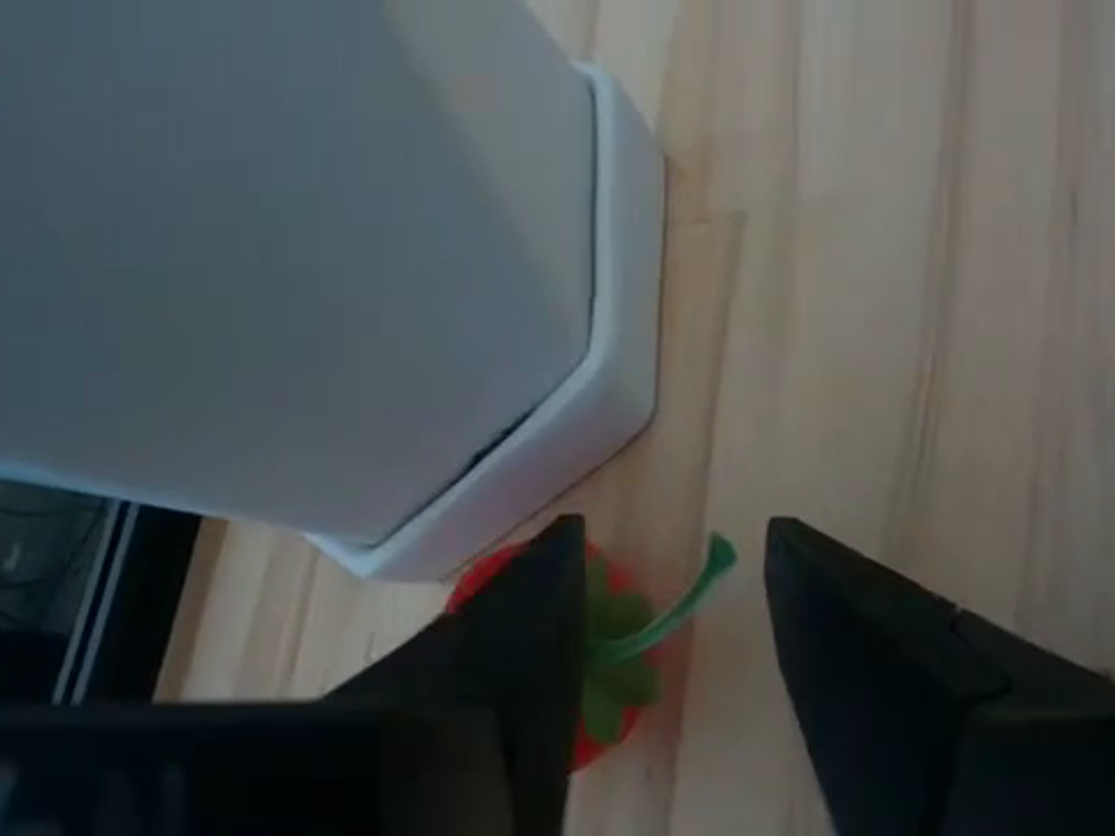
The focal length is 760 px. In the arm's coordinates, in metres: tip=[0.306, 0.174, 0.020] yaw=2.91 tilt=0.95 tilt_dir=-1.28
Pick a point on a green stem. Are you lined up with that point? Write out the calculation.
Green stem: at (609, 674)
Spot straight below the gripper: (760, 591)
Offset right in the image ≈ -0.025 m
Offset up in the image ≈ -0.013 m
Image right, in the arm's axes = (cos(yaw), sin(yaw)) = (cos(2.91), sin(2.91)) = (-0.973, 0.230)
Image up, in the arm's axes = (-sin(yaw), cos(yaw)) = (-0.230, -0.973)
Move = offset right · image right + offset up · image up = -0.025 · (-0.973, 0.230) + (-0.013) · (-0.230, -0.973) = (0.027, 0.007) m
New position = tip + move = (0.306, 0.174) + (0.027, 0.007) = (0.333, 0.181) m
Length of the move = √(0.027² + 0.007²) = 0.028 m
Lined up (within 0.02 m)? 0.028 ≥ 0.02, so no
